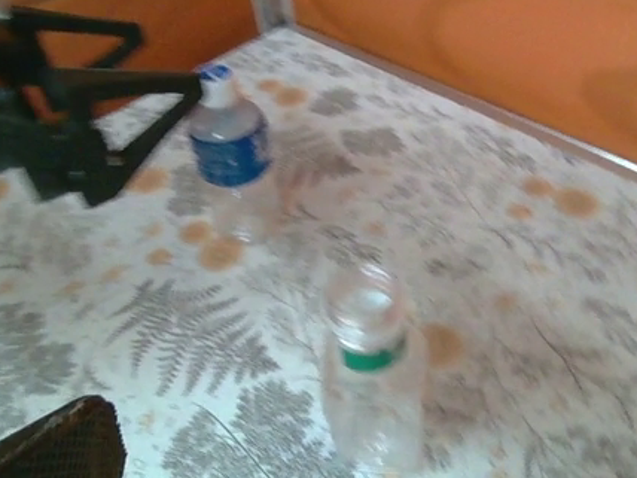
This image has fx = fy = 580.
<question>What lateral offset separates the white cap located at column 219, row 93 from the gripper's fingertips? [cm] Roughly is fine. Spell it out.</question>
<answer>Left thirteen centimetres</answer>
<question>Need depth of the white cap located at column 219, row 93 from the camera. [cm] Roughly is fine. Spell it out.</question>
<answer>Forty-three centimetres</answer>
